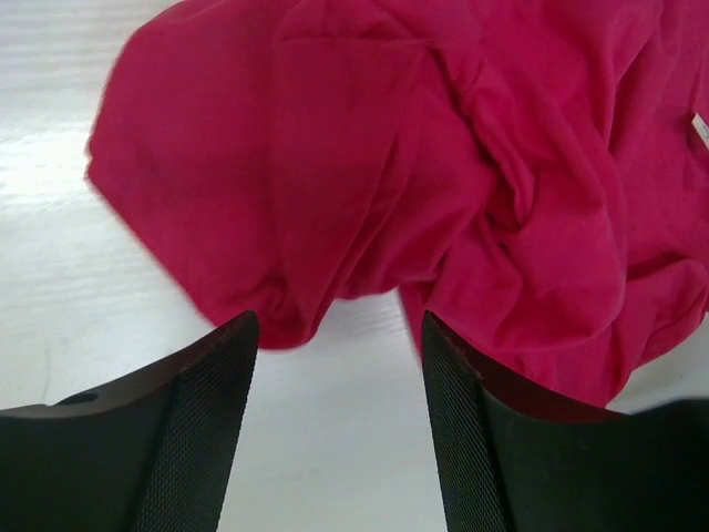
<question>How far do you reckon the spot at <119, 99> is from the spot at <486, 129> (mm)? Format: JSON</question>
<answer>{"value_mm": 149}</answer>
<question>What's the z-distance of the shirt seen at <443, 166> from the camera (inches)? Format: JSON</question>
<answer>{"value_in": 7.2}</answer>
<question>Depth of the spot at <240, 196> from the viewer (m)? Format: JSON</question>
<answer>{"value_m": 0.195}</answer>
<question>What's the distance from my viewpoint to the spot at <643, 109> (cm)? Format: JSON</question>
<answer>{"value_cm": 22.5}</answer>
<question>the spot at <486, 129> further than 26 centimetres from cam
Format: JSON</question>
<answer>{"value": false}</answer>
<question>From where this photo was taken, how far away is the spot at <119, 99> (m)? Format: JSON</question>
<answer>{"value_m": 0.168}</answer>
